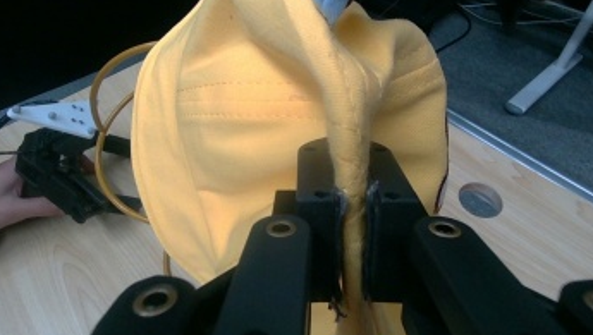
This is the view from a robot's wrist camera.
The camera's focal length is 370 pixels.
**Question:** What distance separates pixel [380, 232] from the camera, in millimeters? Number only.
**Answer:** 80

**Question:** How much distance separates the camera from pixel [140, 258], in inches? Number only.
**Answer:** 16

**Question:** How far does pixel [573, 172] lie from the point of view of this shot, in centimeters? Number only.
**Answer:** 117

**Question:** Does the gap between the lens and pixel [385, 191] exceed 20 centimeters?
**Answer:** No

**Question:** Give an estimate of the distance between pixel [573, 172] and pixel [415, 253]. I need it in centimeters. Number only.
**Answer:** 140

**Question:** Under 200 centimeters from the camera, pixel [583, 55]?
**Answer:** Yes

